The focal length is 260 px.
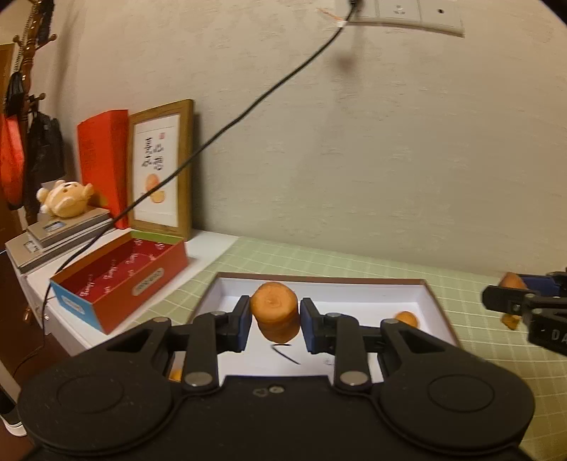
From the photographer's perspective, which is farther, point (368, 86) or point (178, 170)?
point (368, 86)

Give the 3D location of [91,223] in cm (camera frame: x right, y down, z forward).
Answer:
(-56.4, -5.3, 65.5)

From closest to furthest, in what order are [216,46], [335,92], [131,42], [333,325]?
[333,325]
[335,92]
[216,46]
[131,42]

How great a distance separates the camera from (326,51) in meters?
0.427

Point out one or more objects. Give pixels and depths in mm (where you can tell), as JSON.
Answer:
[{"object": "small orange fruit", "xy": [407, 318]}, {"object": "red open box", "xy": [120, 279]}, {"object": "black cable", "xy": [247, 110]}, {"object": "orange carrot-like chunk", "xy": [274, 304], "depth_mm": 149}, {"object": "plush toy", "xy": [65, 200], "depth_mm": 604}]

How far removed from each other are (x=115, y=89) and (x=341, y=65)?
747mm

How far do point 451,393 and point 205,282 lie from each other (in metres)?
0.458

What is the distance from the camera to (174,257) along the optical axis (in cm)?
47.7

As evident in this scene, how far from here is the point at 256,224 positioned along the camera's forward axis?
25.58 inches

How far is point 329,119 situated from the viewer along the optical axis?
1.598 feet

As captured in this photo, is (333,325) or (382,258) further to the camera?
(382,258)

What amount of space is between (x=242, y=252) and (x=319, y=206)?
19.4 centimetres

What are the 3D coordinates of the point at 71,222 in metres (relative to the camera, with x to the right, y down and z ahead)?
(-0.614, -0.054, 0.608)

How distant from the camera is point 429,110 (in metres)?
0.400

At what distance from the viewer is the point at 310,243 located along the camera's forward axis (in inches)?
24.07

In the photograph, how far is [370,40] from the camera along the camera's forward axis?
1.259ft

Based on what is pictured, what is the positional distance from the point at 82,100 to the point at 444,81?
1.250 m

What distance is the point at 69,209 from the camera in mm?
623
